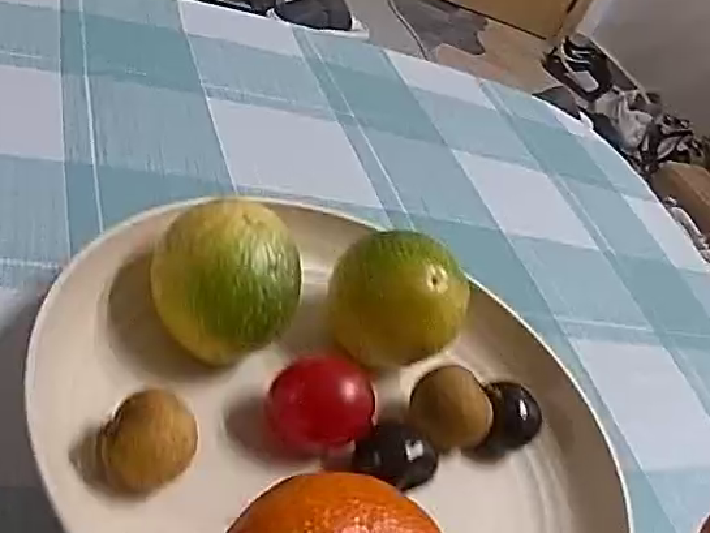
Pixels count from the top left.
> Before the grasp: does the red tomato at (322, 399) fit within a 76 mm grip aperture? Answer yes or no.
yes
> Who's closer to the camera, the cream plate at (553, 499) or the red tomato at (322, 399)?
the red tomato
